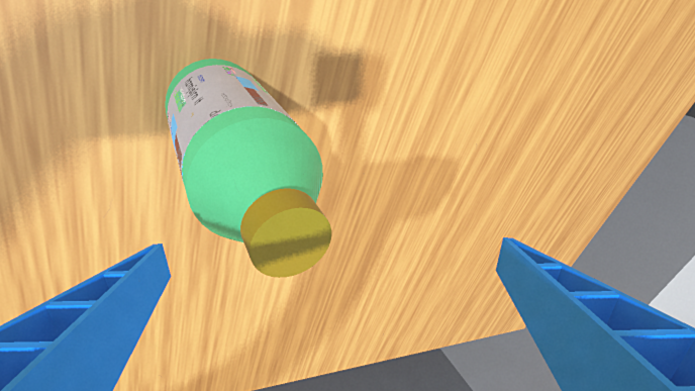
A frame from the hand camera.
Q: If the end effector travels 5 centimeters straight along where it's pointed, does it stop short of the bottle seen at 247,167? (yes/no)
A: no
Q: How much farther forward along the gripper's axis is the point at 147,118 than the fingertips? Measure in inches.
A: 4.7 inches
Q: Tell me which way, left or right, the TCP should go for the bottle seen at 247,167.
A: left
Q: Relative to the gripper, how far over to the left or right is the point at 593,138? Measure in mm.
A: 294 millimeters to the right
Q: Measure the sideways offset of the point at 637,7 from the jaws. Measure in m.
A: 0.273 meters to the right
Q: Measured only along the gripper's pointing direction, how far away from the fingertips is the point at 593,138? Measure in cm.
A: 30.9 centimeters
